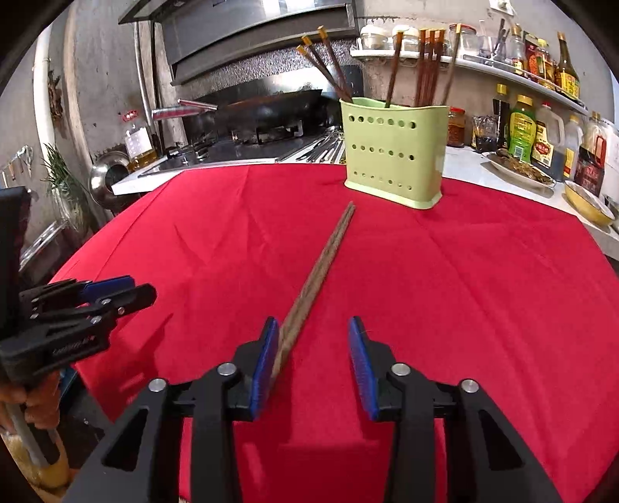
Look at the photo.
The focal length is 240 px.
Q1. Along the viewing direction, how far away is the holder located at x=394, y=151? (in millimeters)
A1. 262 millimeters

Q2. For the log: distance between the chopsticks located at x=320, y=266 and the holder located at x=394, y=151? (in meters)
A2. 0.18 meters

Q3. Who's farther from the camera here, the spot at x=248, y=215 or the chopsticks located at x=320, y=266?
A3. the spot at x=248, y=215

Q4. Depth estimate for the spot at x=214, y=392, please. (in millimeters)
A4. 64 millimeters

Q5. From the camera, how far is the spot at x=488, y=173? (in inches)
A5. 16 inches

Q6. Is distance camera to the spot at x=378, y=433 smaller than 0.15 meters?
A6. yes

